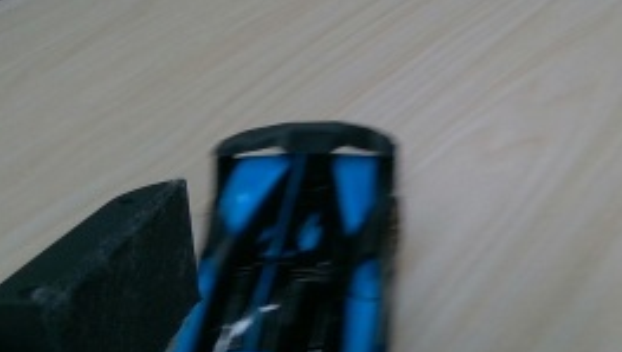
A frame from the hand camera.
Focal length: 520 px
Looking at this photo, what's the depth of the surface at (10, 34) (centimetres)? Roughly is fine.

36 cm from the camera.

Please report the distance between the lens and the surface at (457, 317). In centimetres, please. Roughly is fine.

About 17 cm from the camera.

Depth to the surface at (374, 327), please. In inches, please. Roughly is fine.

Roughly 6 in.

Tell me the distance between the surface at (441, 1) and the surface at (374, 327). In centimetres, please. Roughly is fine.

About 21 cm apart.

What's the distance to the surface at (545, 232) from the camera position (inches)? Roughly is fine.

That's 7 in.

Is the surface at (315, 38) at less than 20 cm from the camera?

No.

